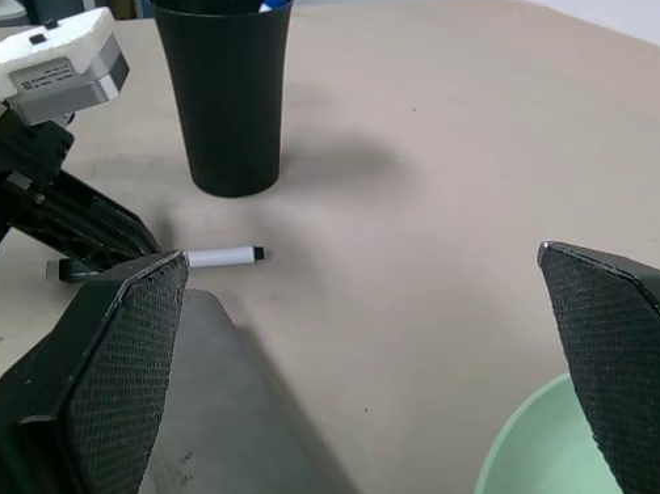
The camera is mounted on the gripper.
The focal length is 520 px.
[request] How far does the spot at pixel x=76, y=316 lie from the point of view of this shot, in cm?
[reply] 6.8 cm.
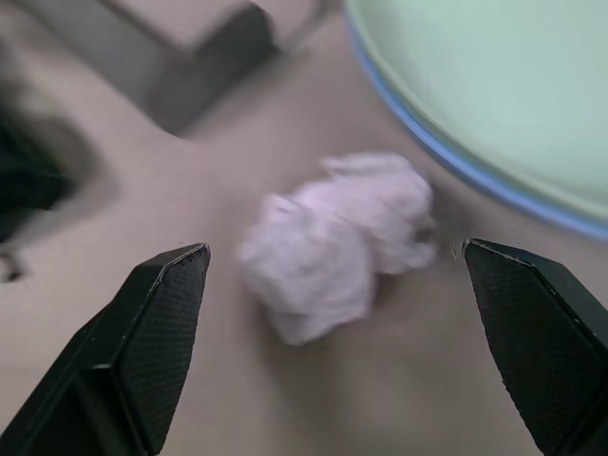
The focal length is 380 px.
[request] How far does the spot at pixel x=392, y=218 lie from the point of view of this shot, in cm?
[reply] 10.0 cm.
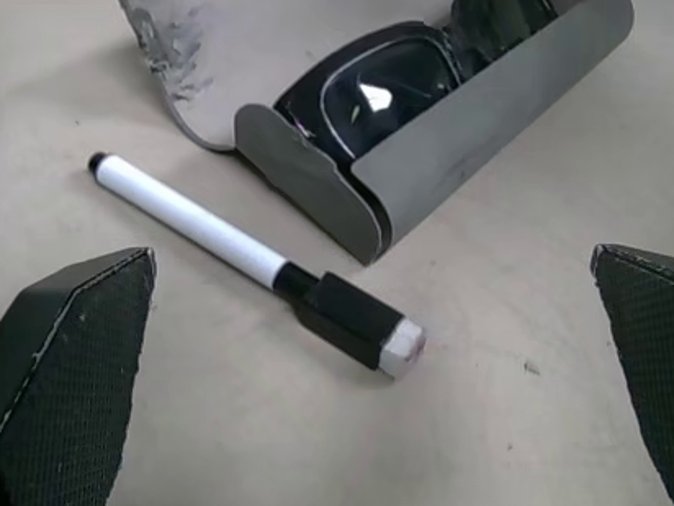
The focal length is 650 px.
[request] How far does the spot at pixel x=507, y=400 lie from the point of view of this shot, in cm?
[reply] 15.8 cm.
